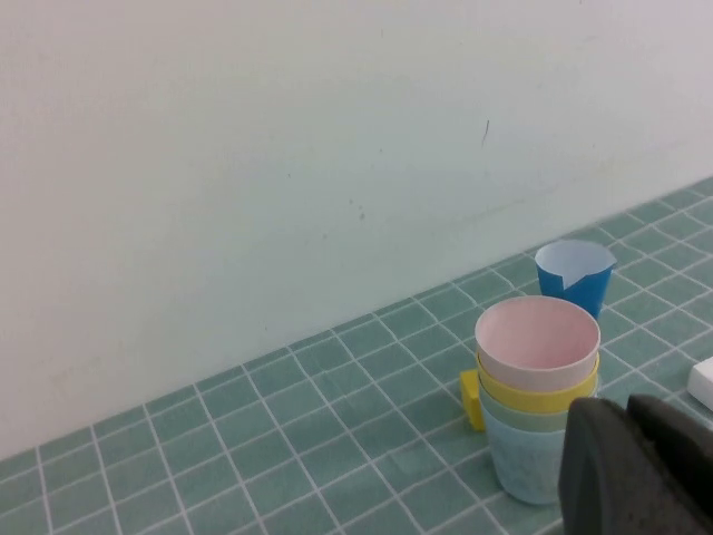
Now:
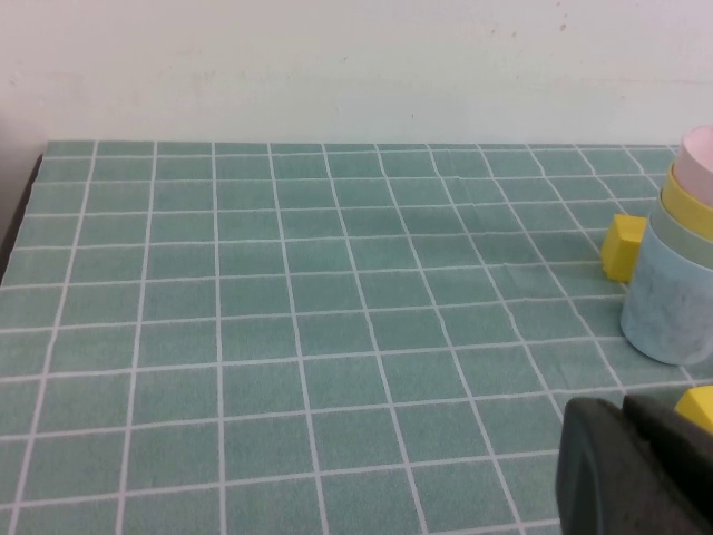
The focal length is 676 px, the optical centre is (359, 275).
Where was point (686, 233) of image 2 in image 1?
[509, 410]
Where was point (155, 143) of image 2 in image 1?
[37, 449]
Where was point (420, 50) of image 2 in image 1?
[251, 279]
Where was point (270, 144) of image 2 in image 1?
[145, 405]
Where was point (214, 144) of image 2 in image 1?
[92, 426]
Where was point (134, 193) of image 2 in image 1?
[30, 517]
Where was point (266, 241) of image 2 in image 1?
[168, 520]
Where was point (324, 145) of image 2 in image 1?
[196, 385]
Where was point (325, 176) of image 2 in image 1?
[206, 420]
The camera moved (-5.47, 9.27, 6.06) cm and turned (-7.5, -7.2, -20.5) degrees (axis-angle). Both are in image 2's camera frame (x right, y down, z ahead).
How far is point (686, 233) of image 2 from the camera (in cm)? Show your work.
Same point in image 1: (509, 410)
Lens distortion: small
Without the rotation = (509, 410) rotated by (7.5, 7.2, 20.5) degrees = (552, 384)
Parallax in y = 384 - 233 = 151 px
Pixels from centre = 384 - 275 = 109 px
Depth = (focal length · move down - pixels from centre · move ahead) / parallax = (676 · 9.27 - 109 · 6.06) / 151 = (6266.52 - 660.54) / 151 = 5605.98 / 151 = 37.1 cm
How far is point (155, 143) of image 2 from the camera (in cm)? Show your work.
Same point in image 1: (37, 449)
Lens distortion: small
Without the rotation = (37, 449) rotated by (7.5, 7.2, 20.5) degrees = (116, 252)
Parallax in y = 252 - 143 = 109 px
Pixels from centre = 252 - 275 = -23 px
Depth = (focal length · move down - pixels from centre · move ahead) / parallax = (676 · 9.27 - (-23) · 6.06) / 109 = (6266.52 - (-139.38)) / 109 = 6405.9 / 109 = 58.8 cm
